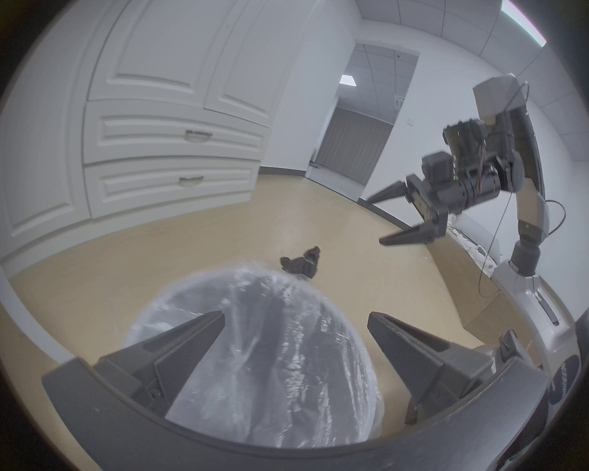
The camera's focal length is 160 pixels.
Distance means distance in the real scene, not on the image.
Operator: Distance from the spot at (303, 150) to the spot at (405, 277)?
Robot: about 1.98 metres
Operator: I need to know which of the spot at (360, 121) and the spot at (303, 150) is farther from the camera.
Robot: the spot at (360, 121)
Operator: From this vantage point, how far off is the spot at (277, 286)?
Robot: about 0.20 metres
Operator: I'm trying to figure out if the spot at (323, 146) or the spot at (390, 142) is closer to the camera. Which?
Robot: the spot at (390, 142)
